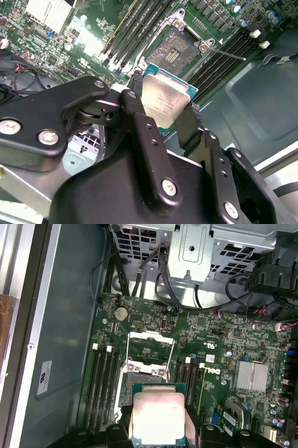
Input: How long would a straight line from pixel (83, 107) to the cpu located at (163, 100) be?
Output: 6.7 centimetres
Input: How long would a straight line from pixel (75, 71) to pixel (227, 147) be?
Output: 23.1 centimetres
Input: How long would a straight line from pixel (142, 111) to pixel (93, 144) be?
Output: 18.9 centimetres
